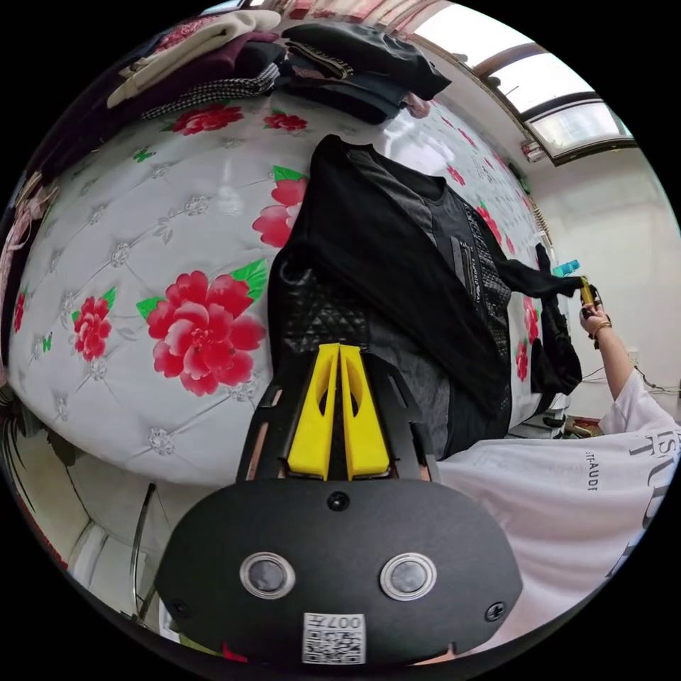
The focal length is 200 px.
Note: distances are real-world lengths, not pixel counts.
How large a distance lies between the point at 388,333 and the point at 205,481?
0.811 feet

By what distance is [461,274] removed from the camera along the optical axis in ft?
0.906

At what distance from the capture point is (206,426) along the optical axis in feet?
0.485

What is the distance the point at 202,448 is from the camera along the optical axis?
0.472 ft

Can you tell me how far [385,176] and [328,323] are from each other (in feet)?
0.802

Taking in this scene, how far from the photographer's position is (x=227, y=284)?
16.5 centimetres

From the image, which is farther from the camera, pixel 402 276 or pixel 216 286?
pixel 402 276

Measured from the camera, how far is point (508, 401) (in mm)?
337

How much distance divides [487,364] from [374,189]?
1.067 feet

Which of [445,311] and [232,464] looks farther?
[445,311]

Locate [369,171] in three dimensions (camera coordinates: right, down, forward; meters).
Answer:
(0.039, -0.251, 0.220)

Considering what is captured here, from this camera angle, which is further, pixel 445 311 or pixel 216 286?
pixel 445 311

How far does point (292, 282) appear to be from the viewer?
0.155 m

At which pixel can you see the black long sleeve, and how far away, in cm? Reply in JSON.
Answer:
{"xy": [397, 277], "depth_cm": 21.2}

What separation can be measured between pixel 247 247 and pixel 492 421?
0.477m

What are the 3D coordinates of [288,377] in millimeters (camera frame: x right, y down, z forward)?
(-26, 15, 94)

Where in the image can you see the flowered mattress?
(142, 234)

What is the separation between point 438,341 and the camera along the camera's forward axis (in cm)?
23.5

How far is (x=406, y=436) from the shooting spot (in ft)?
0.225
